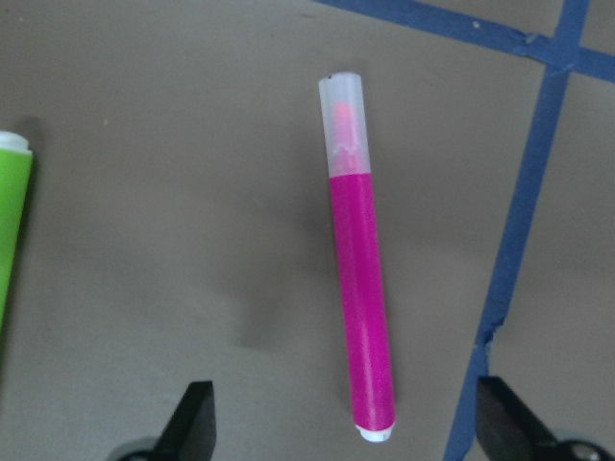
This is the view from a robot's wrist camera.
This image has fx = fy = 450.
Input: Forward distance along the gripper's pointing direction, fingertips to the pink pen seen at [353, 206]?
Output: 0.8 centimetres
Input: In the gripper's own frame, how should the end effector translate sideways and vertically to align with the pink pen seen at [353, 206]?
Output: 0.4 centimetres to the right, 6.6 centimetres up
